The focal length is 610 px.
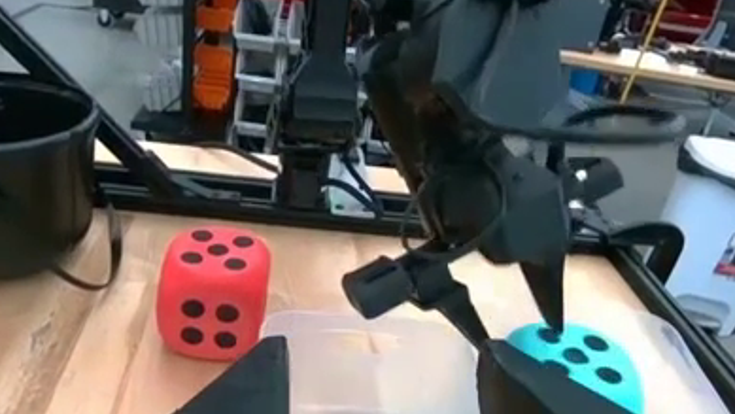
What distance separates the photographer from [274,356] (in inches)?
3.66

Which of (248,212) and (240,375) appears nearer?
(240,375)

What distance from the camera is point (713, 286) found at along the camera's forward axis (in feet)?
6.970

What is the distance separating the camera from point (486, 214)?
342 mm

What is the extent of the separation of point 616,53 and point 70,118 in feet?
7.192

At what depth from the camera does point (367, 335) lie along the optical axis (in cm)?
51.8

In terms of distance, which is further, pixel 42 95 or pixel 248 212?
pixel 248 212

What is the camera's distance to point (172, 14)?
265.4 cm

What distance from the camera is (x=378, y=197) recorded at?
2.350 ft

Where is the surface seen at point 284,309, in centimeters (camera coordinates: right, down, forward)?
(-7.4, 9.1, 53.1)

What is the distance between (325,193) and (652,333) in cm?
36.0

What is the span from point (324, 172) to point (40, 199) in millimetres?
287

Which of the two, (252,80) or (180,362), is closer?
(180,362)

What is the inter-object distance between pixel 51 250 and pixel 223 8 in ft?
7.405

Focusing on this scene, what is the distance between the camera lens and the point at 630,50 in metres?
2.392

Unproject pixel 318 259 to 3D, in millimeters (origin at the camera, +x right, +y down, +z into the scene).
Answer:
(-50, 54, 612)

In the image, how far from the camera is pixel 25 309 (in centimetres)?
46.9

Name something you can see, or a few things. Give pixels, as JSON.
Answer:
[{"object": "teal die", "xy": [577, 365]}]
